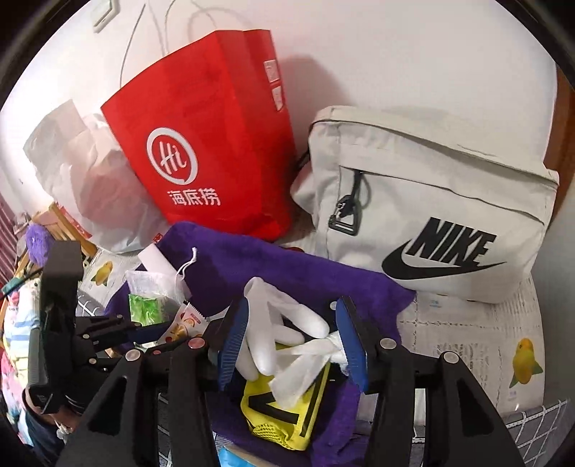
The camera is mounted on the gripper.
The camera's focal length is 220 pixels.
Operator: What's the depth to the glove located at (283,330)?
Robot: Around 17.8 cm
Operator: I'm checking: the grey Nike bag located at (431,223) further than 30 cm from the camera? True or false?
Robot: False
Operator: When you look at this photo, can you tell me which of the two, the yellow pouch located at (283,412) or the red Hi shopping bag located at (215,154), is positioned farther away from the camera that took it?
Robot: The red Hi shopping bag
